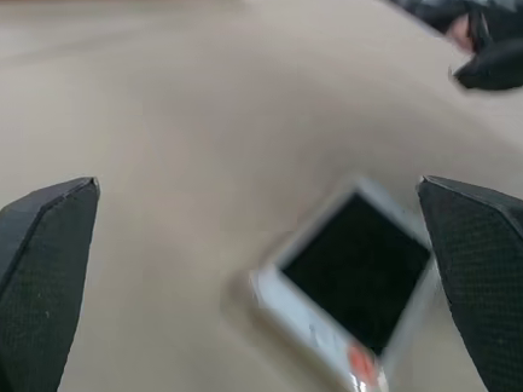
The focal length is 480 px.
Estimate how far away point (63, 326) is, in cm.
8.0
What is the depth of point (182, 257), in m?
0.159
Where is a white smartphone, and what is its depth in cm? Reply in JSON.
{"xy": [355, 311], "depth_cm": 17.3}
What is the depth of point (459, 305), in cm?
8.4
